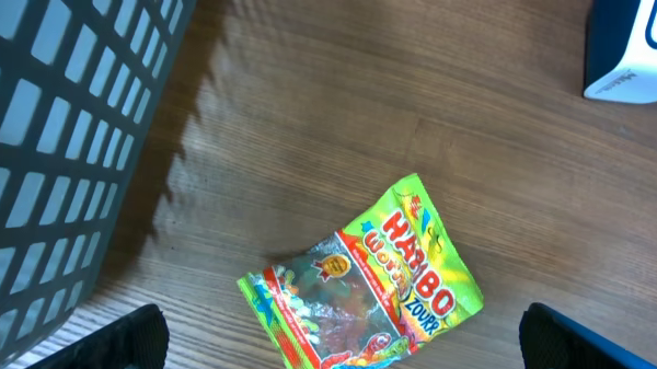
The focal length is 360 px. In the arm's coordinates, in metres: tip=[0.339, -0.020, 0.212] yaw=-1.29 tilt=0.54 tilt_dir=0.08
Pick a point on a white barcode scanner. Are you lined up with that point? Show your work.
White barcode scanner: at (641, 38)
Spot straight below the gripper: (315, 256)
Offset right in the picture ≈ 0.269 m
Offset up in the picture ≈ 0.187 m
Picture right, in the arm's axes = (cos(yaw), sin(yaw)) = (cos(-1.29), sin(-1.29)) = (0.277, -0.961)
Picture up, in the arm's axes = (-sin(yaw), cos(yaw)) = (0.961, 0.277)
Move = offset right × picture right + offset up × picture up = 0.269 × (0.277, -0.961) + 0.187 × (0.961, 0.277) = (0.254, -0.207) m
Target = tip + move = (0.339, -0.020) + (0.254, -0.207) = (0.593, -0.227) m
Length of the move = √(0.254² + (-0.207)²) = 0.328 m
Lined up (within 0.02 m)? 0.328 ≥ 0.02, so no
